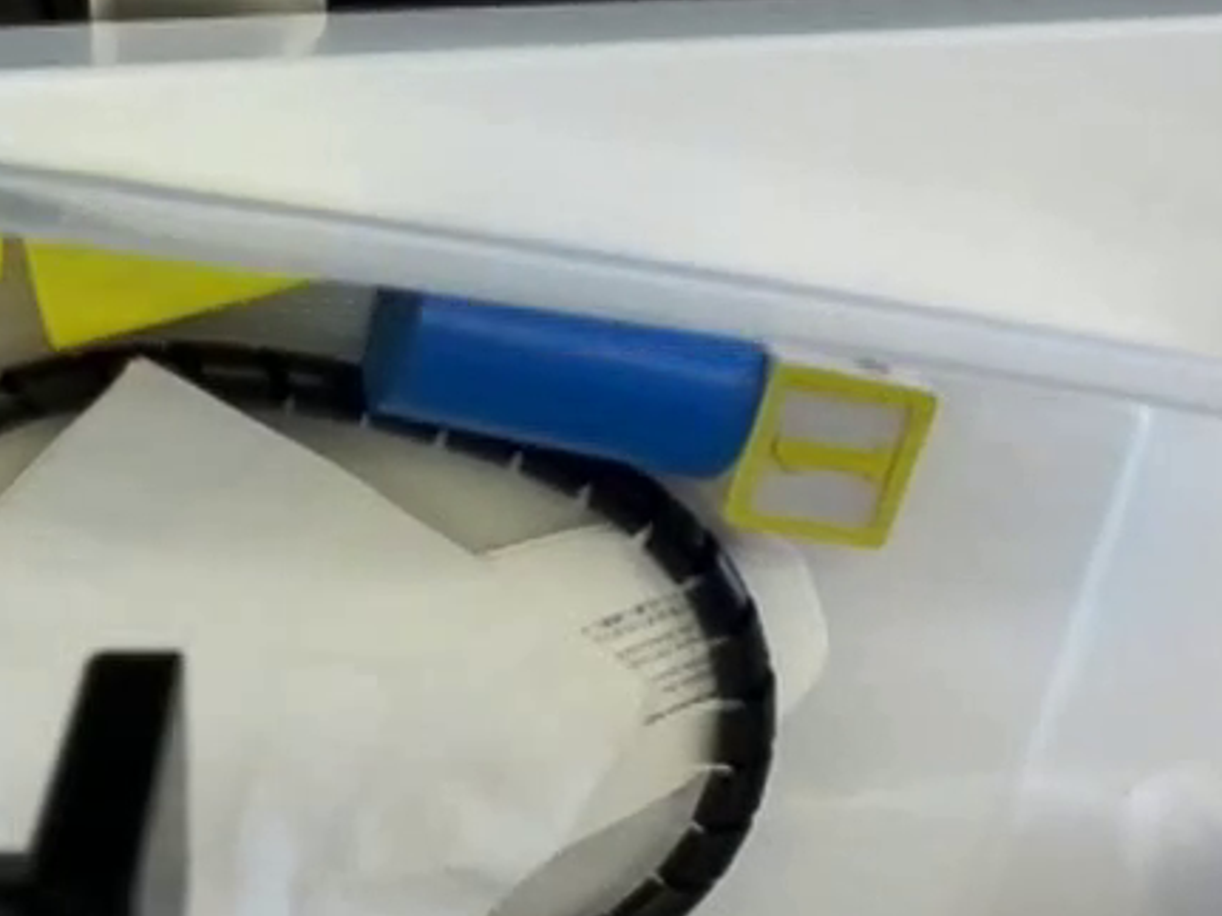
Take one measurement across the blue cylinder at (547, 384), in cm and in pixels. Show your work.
Real size ≈ 6.4 cm
Edges: (367, 357), (754, 415)
Size in pixels = √((754 − 367)² + (415 − 357)²) = 391 px
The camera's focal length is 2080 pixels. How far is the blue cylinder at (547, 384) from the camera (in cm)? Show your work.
Distance = focal length × real size ÷ size in pixels = 2080 × 6.4 ÷ 391 = 34.0 cm
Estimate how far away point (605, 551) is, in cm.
37.7
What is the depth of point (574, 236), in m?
0.359
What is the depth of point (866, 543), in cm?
35.1
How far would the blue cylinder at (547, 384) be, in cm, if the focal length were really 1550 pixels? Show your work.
Distance = focal length × real size ÷ size in pixels = 1550 × 6.4 ÷ 391 = 25.4 cm
